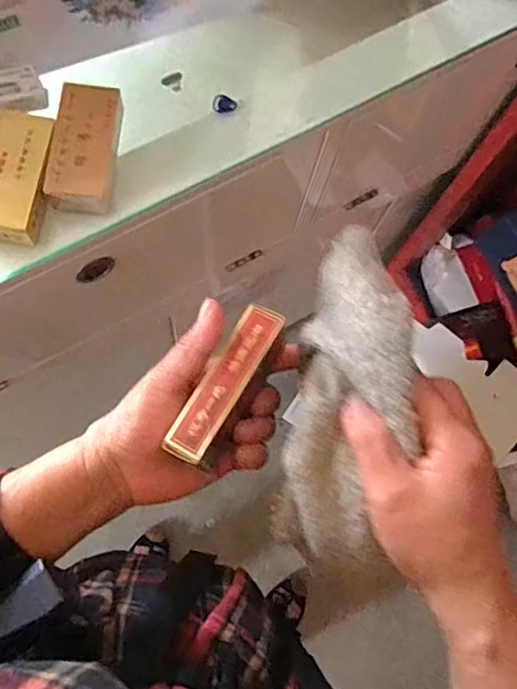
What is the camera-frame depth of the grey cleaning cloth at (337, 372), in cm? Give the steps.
Edges: (370, 232), (319, 568)
Actual size across the view ≈ 19.4 cm
Apparent size = √((370 - 319)² + (568 - 232)²) = 340 px
Focal length ≈ 560 px
Depth = focal length × actual size / apparent size = 560 × 19.4 / 340 = 32.0 cm
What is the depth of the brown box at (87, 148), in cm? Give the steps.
Edges: (92, 86), (74, 212)
Actual size across the view ≈ 10.8 cm
Apparent size = √((92 - 74)² + (212 - 86)²) = 127 px
Depth = focal length × actual size / apparent size = 560 × 10.8 / 127 = 47.6 cm
